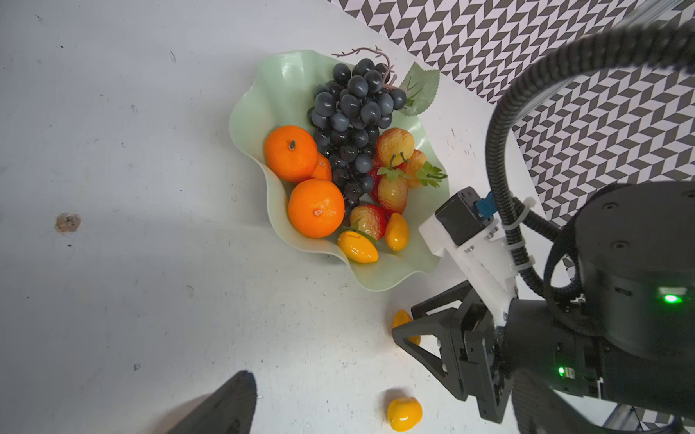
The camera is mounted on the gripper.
When you look at this picture and think about how far things are from the camera, which would you say is nearer, the spot at 390,38 or the spot at 341,198?
the spot at 341,198

Say how far the spot at 281,31 is from the spot at 341,22.
0.130 m

How far does the spot at 281,31 lie from the point of view of this shot?
0.343 m

What distance separates the spot at 582,307 from the camera?
0.149 m

What distance separates the spot at 530,273 from the spot at 582,307?
0.033 m

The spot at 341,22 nearer to the lens than the spot at 650,391? Yes or no?
no

Estimate how far the spot at 341,198 lies from the spot at 650,391 in the physical scene.
0.210 m

